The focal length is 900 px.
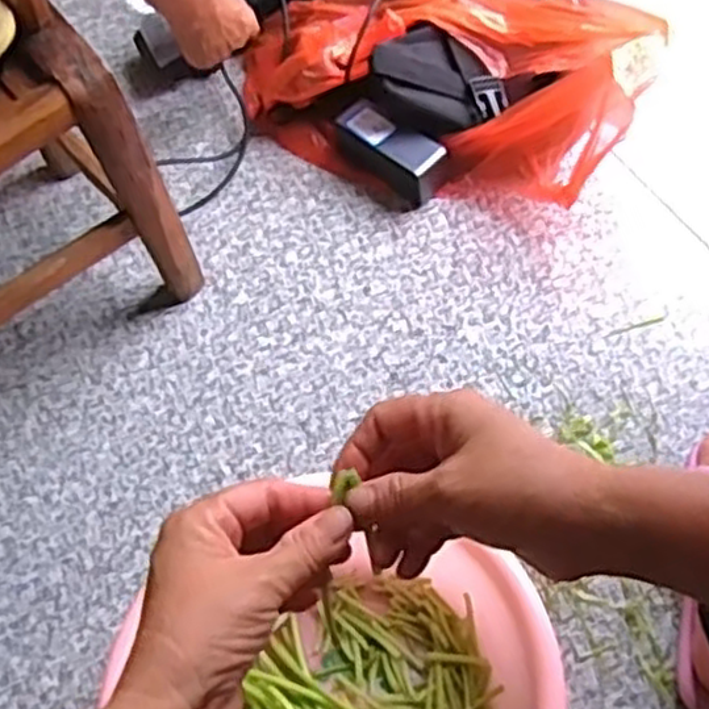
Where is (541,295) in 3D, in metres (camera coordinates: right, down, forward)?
(0.187, -0.059, 0.888)

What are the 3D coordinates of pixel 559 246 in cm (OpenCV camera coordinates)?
(21.1, -11.1, 91.1)

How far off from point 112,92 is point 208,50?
0.26m

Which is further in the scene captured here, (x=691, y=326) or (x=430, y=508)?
(x=691, y=326)

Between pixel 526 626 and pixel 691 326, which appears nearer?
pixel 526 626

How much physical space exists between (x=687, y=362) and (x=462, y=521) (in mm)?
540

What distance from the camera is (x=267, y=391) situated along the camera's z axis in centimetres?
87.8

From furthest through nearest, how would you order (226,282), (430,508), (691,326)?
(226,282)
(691,326)
(430,508)

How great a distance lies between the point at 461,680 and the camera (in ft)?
2.35

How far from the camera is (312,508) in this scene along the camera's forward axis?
40.3 cm

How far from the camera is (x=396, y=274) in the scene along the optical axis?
92.2 cm

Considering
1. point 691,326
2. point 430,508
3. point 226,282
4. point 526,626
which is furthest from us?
point 226,282

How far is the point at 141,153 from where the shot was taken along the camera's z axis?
74.9cm

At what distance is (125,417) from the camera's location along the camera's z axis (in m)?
0.88

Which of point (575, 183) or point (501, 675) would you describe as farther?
point (575, 183)

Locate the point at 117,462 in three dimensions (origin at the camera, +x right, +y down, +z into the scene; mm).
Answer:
(-220, 100, 863)

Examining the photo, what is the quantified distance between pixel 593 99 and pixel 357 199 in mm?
274

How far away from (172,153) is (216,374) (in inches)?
11.87

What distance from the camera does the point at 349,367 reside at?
0.88 metres

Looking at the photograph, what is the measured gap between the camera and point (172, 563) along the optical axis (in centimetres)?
36.6

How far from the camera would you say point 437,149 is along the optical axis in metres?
0.92

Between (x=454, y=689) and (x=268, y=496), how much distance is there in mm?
391

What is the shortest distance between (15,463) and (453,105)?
1.832 feet
